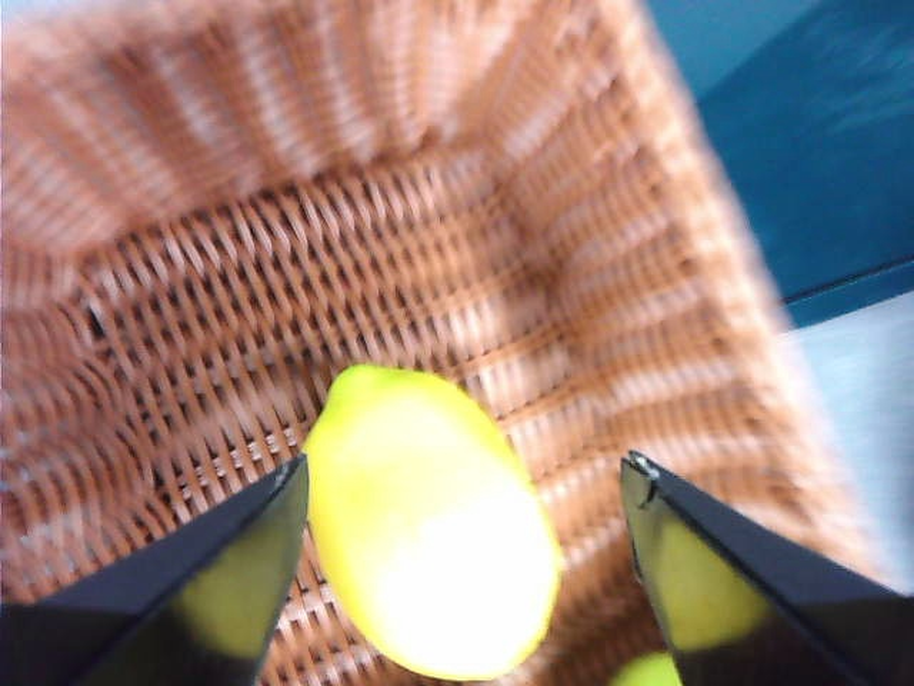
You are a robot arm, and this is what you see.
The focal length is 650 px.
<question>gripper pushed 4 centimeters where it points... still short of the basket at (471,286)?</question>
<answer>yes</answer>
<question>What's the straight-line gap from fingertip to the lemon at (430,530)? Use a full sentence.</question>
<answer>Right now, the lemon at (430,530) is 3.6 centimeters from the gripper tips.</answer>
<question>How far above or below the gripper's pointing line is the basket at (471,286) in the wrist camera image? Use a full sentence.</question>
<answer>In end-effector coordinates, the vertical delta from the gripper's pointing axis to the basket at (471,286) is 1.6 centimeters up.</answer>
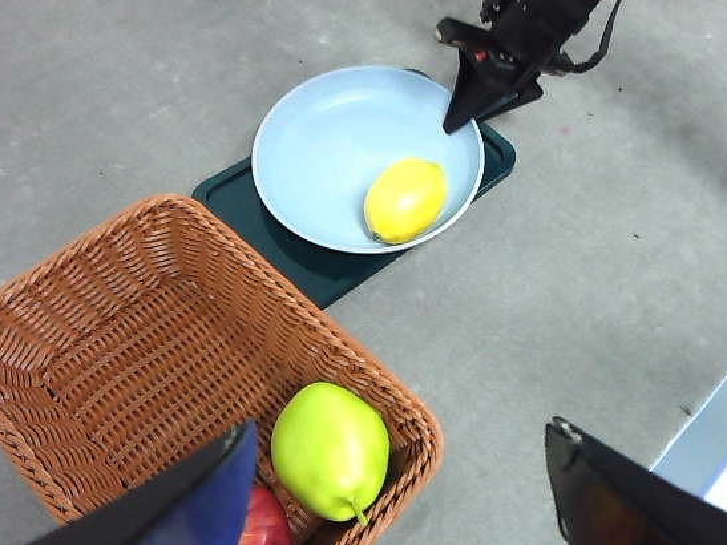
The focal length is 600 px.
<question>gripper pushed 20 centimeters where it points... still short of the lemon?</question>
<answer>yes</answer>
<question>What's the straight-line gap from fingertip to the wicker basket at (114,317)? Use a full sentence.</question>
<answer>Right now, the wicker basket is 39.6 centimeters from the gripper tips.</answer>
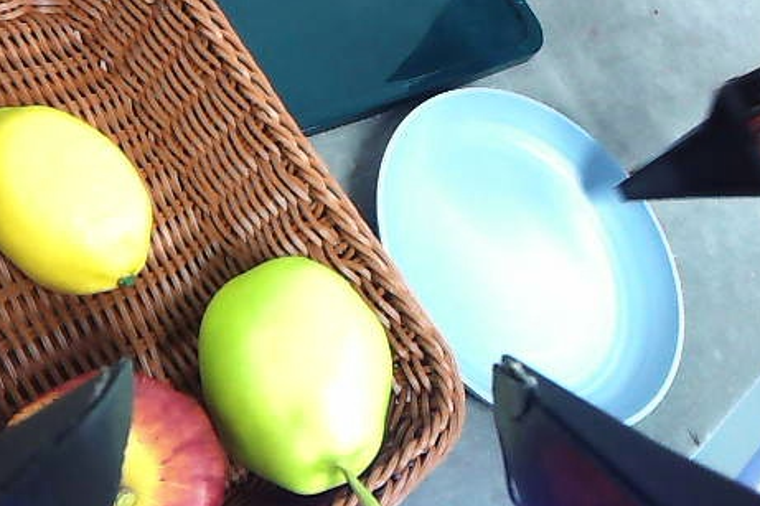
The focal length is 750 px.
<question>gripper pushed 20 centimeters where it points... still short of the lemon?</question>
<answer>no</answer>
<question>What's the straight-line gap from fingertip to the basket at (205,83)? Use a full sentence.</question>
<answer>Right now, the basket is 22.4 centimeters from the gripper tips.</answer>
